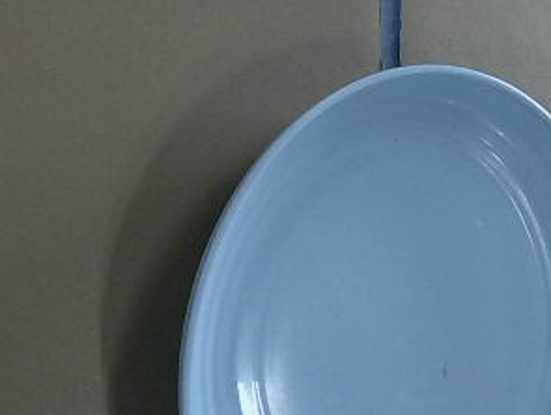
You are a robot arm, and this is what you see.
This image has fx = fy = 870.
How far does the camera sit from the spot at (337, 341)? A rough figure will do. 12 in
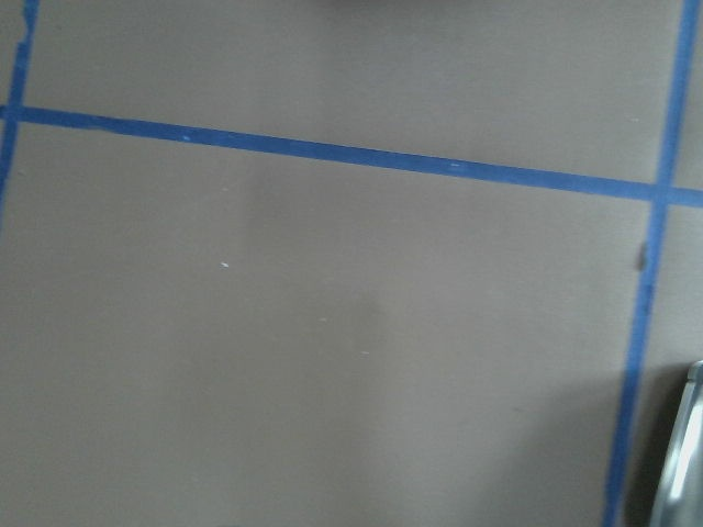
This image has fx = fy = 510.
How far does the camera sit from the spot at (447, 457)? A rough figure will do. 12 in
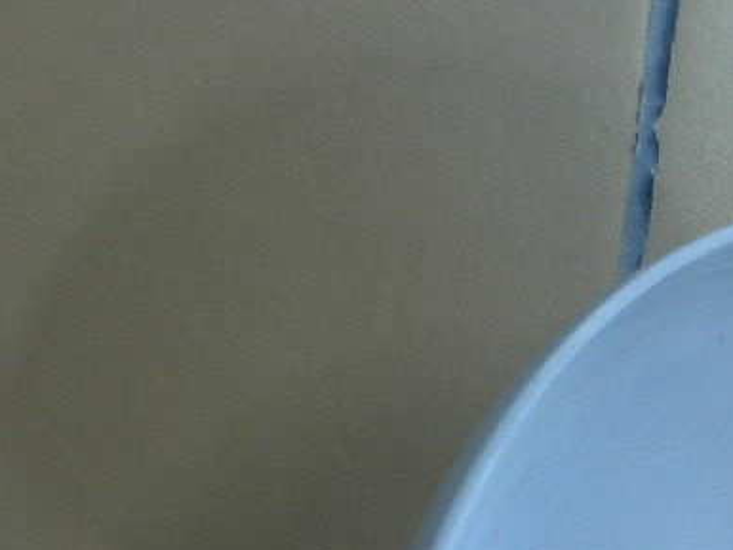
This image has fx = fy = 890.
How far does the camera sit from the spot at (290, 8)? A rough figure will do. 8 in
